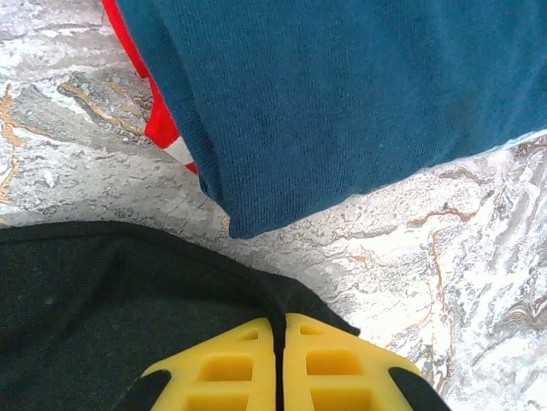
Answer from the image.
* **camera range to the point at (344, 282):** 14 cm
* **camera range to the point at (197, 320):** 11 cm
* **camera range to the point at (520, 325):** 19 cm
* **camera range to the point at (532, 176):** 18 cm
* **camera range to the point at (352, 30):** 7 cm
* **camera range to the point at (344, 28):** 7 cm
